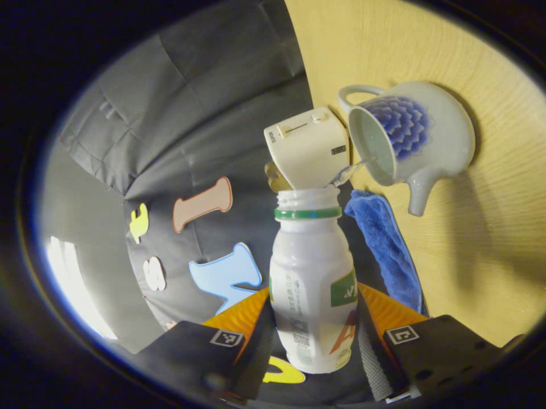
Of pixel (207, 198) and the lidless white teapot at (434, 136), the camera is farther from pixel (207, 198).
From pixel (207, 198) to the lidless white teapot at (434, 136) it is 29.2 inches.
Measured point to point, pixel (294, 109) and pixel (446, 143) are 29.0 inches apart.
Measured from the camera, pixel (469, 187) is 3.3 inches away.
Pixel (338, 150) appears at a camera distance of 14.4 inches.
Pixel (175, 205) appears at a camera distance of 30.3 inches.
Of pixel (446, 143) and pixel (253, 146), the more distant from the viewpoint is pixel (253, 146).
